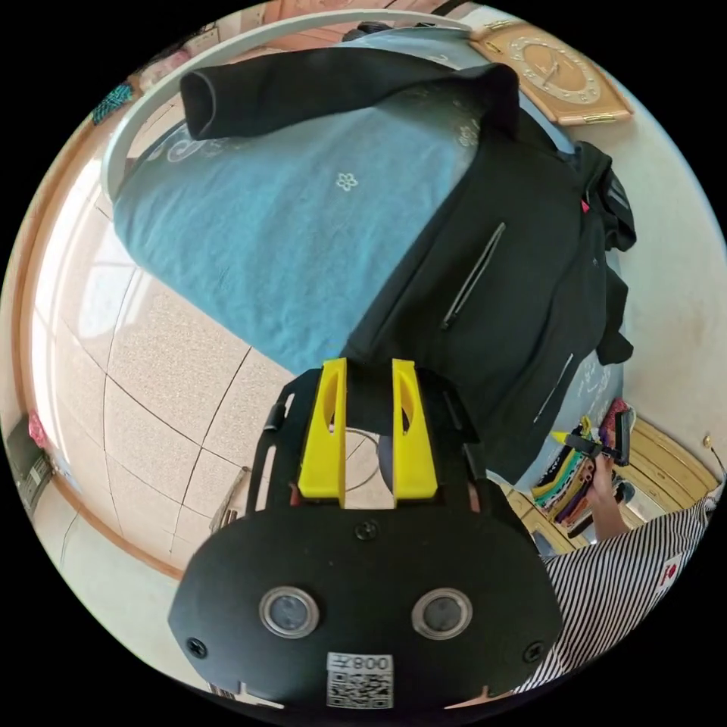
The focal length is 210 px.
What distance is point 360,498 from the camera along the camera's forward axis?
42.37 inches

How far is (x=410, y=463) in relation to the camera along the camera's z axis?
0.231 ft

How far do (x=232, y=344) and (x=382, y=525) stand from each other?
0.765m

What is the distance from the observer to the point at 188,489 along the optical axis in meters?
0.757

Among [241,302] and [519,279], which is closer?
[241,302]

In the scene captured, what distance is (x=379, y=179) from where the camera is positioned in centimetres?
16.2

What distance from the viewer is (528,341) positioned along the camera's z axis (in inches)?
10.94

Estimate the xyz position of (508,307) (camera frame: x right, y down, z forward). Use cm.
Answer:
(19.4, -8.5, 24.7)

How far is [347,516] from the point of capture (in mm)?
50

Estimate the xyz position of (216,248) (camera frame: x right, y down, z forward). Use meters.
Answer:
(-0.138, -0.113, 0.152)

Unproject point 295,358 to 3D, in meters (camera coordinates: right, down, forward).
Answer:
(-0.071, -0.012, 0.211)

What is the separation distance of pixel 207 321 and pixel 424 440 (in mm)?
785

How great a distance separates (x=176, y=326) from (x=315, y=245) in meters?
0.729

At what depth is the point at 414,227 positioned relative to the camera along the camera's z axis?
0.606 ft

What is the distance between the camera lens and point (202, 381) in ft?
2.121

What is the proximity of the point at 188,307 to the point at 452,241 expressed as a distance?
0.787 meters

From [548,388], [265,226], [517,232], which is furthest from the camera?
[548,388]

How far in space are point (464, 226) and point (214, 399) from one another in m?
0.873

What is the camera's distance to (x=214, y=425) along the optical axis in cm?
70.7

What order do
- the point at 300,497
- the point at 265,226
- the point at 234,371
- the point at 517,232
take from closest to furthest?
the point at 300,497
the point at 265,226
the point at 517,232
the point at 234,371

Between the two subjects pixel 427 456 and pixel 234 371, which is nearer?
pixel 427 456

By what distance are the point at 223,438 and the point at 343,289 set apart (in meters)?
0.854

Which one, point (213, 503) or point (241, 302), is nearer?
point (241, 302)
